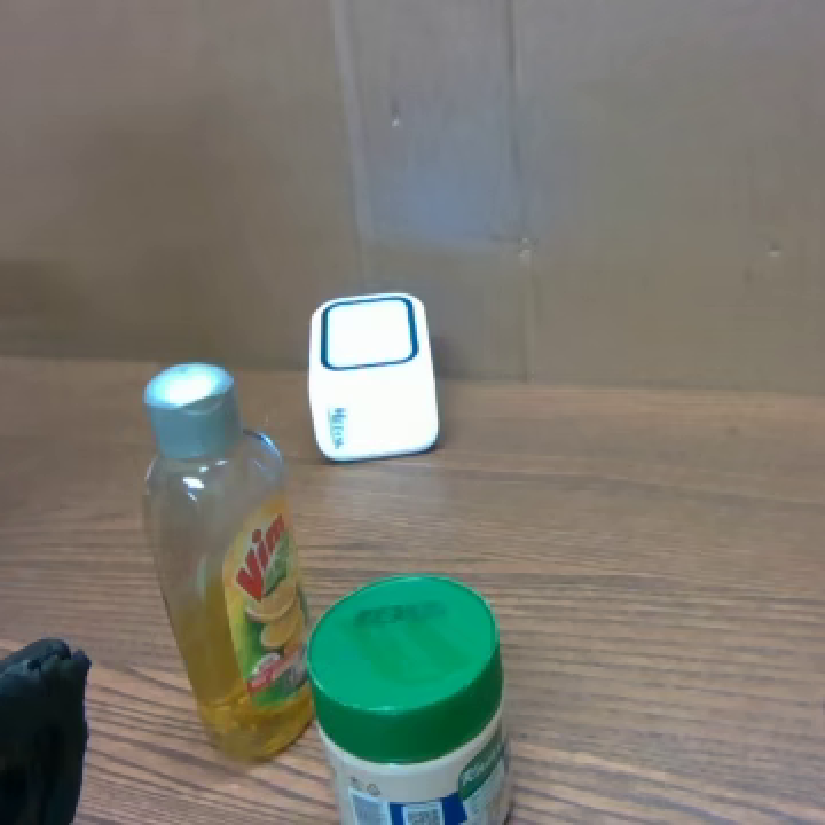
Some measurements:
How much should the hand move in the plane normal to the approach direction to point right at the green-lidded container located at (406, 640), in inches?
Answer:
0.9 in left, 4.1 in down.
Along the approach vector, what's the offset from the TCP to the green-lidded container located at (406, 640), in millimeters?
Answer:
124 mm.
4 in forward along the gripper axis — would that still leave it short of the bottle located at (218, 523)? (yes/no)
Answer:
Yes.
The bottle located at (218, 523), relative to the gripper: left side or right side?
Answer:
Left.
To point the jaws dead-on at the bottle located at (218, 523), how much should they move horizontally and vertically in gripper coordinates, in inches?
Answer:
3.7 in left, 3.1 in down.
